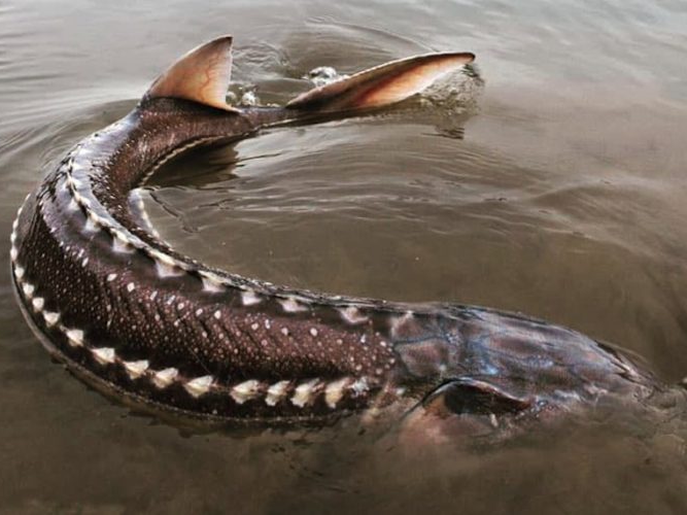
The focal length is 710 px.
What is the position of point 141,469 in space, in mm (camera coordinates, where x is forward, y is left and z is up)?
(2387, 680, -713)

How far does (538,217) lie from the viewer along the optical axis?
11.8 ft

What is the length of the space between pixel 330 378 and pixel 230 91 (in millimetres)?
3580

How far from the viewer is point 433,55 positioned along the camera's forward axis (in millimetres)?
4293

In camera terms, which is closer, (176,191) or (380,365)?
(380,365)

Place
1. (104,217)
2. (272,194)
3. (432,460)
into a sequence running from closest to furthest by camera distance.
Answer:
(432,460) < (104,217) < (272,194)

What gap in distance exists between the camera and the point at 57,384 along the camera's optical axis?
8.91ft

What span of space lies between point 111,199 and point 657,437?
8.28ft

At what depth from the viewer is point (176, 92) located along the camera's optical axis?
4362 millimetres

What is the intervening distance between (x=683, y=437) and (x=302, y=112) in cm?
311

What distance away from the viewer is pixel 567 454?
2368 millimetres

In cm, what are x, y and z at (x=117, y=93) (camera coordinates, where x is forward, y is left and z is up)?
(542, 172, 126)

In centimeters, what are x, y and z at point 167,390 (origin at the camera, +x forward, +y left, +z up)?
(256, 63, -48)

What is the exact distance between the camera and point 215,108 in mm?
4490

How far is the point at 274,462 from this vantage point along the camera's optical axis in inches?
94.6

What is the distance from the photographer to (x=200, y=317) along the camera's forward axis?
98.5 inches

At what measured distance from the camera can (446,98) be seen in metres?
5.15

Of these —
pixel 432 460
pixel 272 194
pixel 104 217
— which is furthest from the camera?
pixel 272 194

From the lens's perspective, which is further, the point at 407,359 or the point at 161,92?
the point at 161,92

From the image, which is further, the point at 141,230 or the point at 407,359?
the point at 141,230

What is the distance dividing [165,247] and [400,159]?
1840mm

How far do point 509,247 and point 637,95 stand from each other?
261cm

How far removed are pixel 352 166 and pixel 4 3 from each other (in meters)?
5.24
